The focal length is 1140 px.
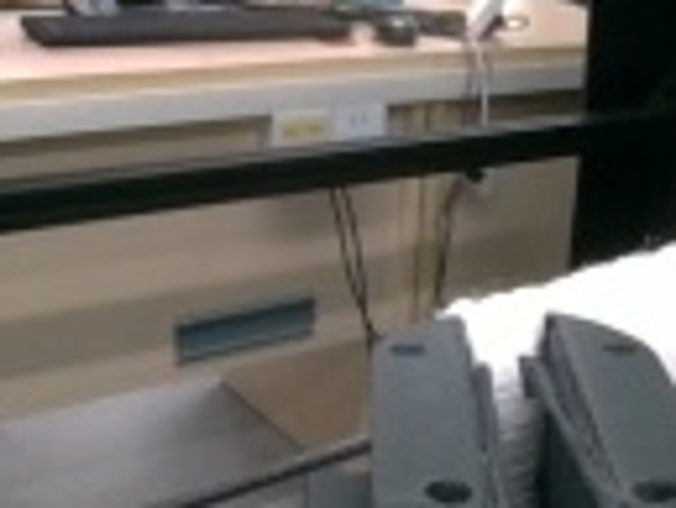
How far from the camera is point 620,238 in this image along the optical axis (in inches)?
57.32

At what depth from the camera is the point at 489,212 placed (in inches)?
65.40

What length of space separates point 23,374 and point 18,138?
0.994 feet

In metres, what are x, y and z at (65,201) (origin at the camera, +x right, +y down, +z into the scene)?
(-0.230, -0.042, 0.984)

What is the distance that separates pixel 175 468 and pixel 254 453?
0.460 feet

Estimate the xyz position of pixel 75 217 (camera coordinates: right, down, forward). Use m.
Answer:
(-0.224, -0.029, 0.996)

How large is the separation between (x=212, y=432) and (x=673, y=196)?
970 mm

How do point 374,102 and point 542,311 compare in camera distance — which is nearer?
point 542,311

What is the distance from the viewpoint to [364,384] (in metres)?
1.773

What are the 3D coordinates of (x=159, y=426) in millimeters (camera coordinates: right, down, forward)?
(-318, 314, 2043)

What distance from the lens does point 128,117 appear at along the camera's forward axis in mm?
1329

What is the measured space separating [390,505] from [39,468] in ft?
6.261

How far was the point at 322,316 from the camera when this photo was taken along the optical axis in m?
1.606

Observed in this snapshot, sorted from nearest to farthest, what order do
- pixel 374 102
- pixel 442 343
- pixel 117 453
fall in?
1. pixel 442 343
2. pixel 374 102
3. pixel 117 453

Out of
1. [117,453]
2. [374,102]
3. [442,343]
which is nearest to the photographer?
[442,343]

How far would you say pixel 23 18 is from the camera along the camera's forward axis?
4.989 ft

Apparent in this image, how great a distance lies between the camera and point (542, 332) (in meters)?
0.110

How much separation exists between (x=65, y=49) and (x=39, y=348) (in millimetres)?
369

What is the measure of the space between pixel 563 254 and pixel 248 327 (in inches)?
20.53

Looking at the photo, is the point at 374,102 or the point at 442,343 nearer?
the point at 442,343

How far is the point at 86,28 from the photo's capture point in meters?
1.497

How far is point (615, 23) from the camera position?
1347 mm
